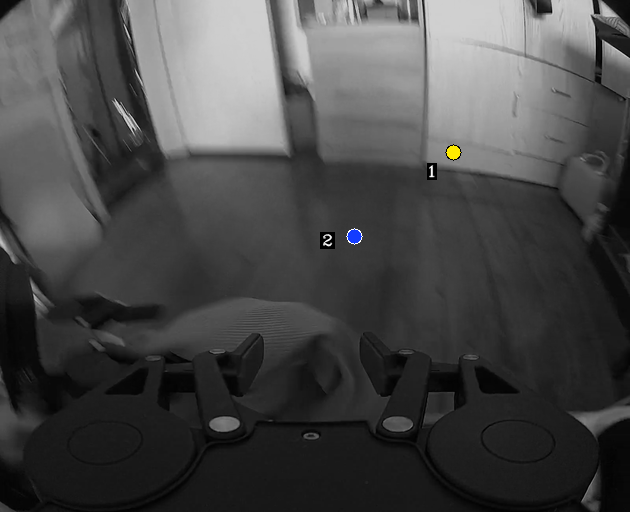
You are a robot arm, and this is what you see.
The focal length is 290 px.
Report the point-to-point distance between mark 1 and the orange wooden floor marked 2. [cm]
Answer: 69.8 cm
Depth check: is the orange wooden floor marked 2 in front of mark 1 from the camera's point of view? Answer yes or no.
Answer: yes
